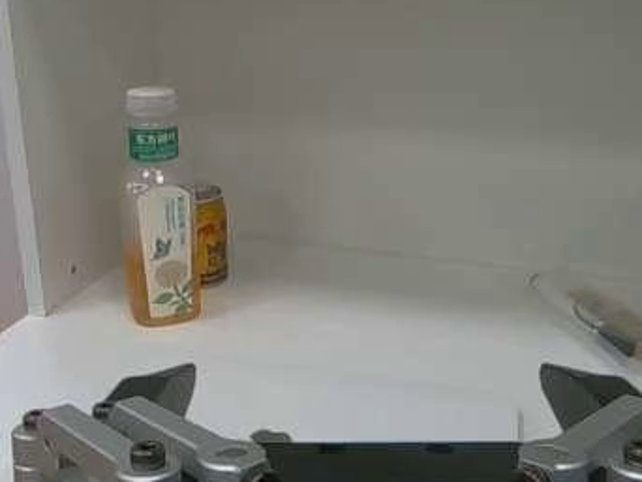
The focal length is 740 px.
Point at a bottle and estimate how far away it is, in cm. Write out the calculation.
Position in the image: (160, 207)
Opposite edges: (149, 86), (166, 326)
Size in pixels = √((166 − 149)² + (326 − 86)²) = 241 px
Physical size ≈ 20.5 cm
Depth = focal length × physical size ÷ size in pixels = 740 × 20.5 ÷ 241 = 62.9 cm
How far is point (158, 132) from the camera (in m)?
0.60
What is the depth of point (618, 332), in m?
0.61
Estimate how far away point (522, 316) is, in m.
0.67
